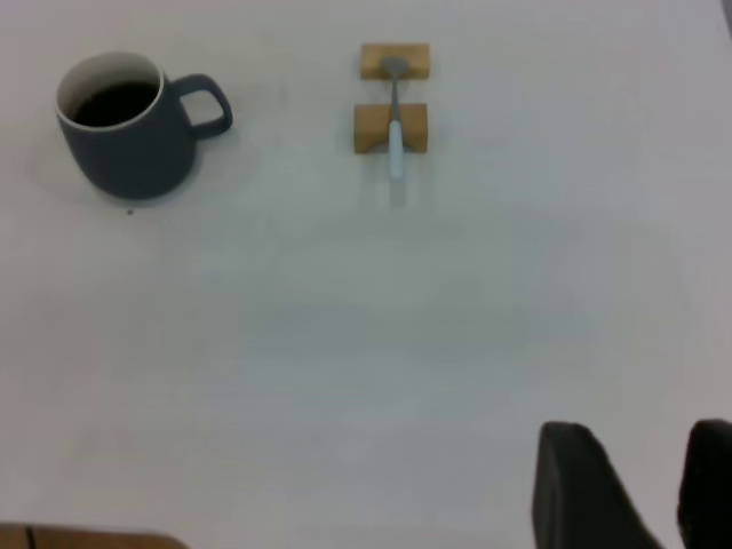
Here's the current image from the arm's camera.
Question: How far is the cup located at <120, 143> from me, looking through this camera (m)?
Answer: 0.506m

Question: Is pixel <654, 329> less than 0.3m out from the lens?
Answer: no

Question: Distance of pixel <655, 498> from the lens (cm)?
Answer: 45.4cm

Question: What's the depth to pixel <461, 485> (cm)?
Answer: 45.8cm

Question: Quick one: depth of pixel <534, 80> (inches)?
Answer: 24.6in

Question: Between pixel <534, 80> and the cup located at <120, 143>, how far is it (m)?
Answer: 0.359m

